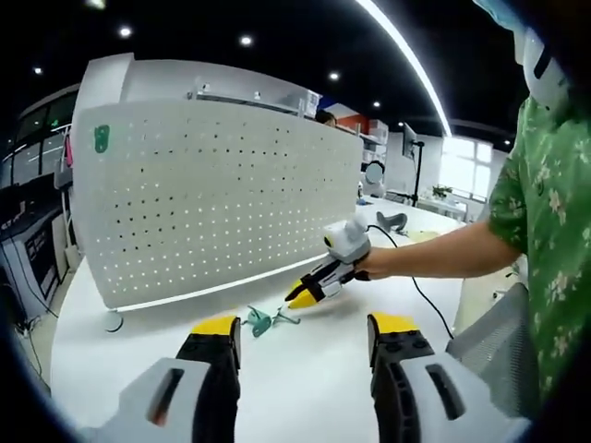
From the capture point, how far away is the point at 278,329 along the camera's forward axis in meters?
0.30

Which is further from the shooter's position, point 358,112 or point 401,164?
point 401,164

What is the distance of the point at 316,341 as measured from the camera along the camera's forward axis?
277 millimetres

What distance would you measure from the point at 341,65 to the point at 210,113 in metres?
3.44

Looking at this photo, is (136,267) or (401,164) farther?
(401,164)

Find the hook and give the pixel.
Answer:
(261, 319)

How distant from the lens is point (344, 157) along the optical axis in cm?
51.5

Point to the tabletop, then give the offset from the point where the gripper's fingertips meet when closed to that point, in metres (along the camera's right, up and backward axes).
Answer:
(305,369), offset (0.009, -0.153, -0.098)

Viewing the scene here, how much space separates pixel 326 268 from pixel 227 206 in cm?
21.8

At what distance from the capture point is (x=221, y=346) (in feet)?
0.22

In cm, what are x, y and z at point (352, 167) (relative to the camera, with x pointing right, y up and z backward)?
(15.4, 17.4, -55.0)

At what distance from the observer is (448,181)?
164.60 inches

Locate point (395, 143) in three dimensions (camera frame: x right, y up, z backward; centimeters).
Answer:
(275.6, 239.2, -481.3)

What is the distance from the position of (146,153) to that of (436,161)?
6091mm

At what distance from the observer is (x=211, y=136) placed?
281 millimetres

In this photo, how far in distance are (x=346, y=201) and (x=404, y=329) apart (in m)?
0.53

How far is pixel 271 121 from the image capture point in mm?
345

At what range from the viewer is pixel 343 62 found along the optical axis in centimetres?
231.0

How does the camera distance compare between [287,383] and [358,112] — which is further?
[358,112]
